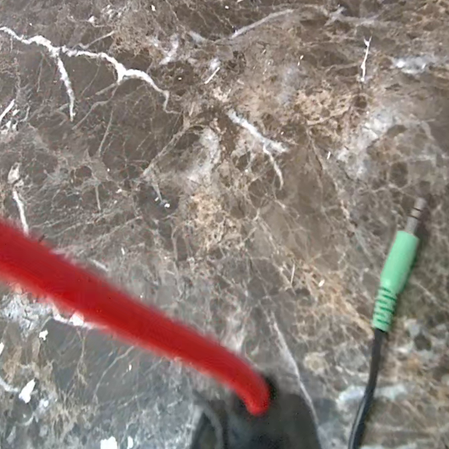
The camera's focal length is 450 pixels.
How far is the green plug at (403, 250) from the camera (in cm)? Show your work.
True span: about 5.1 cm
Opposite edges: (375, 329), (422, 198)
Apparent span = sqrt((422 - 375)^2 + (329 - 198)^2) = 139 px
Depth = focal length * true span / apparent span = 450 * 5.1 / 139 = 16.5 cm
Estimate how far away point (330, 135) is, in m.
0.211
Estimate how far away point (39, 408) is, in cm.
21.7
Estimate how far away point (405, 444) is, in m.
0.144
